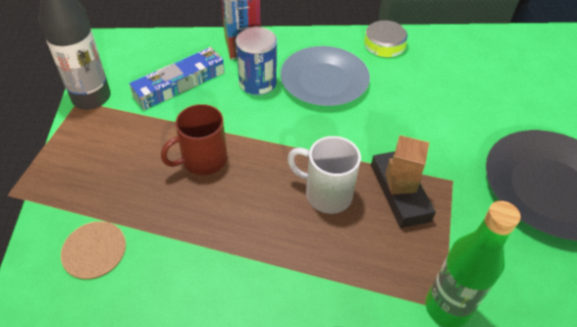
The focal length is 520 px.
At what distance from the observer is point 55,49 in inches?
32.97

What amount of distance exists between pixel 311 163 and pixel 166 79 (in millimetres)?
361

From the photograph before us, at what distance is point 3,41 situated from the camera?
2298mm

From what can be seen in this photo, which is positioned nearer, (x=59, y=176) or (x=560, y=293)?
(x=560, y=293)

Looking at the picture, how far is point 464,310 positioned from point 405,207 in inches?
6.98

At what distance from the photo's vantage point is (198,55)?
3.269 feet

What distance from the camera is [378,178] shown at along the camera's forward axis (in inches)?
33.71

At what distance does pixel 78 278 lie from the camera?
29.06 inches

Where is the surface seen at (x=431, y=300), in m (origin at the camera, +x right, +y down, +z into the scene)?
(0.187, 0.181, 0.707)

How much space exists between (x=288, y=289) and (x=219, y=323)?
0.106 m

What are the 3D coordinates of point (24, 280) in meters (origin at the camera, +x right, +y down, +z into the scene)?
(-0.381, 0.168, 0.733)

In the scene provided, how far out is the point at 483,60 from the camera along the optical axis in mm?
1060

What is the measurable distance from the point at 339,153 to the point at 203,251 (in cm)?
25.6

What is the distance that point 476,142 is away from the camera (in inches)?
36.26

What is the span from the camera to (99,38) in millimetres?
1079
